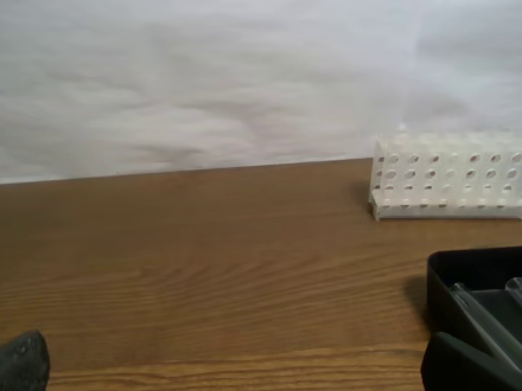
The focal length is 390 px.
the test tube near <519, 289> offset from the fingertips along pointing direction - 0.220 m
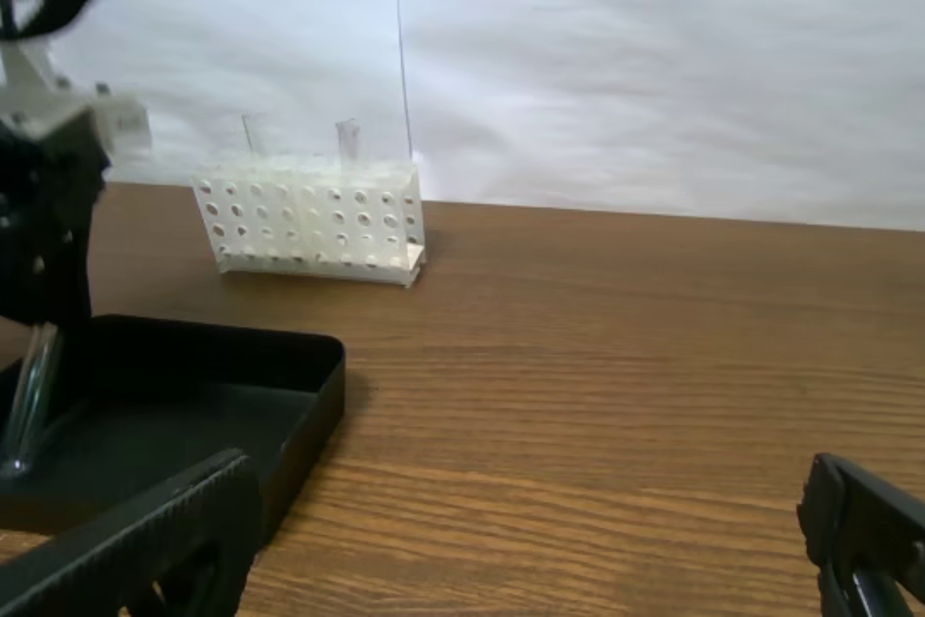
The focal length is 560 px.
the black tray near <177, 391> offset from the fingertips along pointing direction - 0.215 m
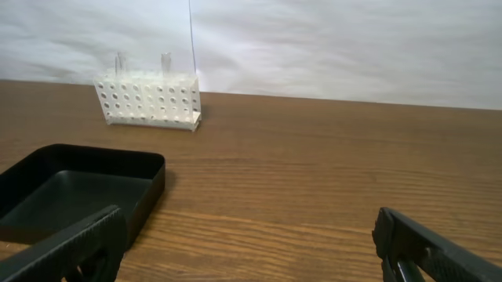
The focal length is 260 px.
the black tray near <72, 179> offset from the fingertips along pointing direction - 0.212 m
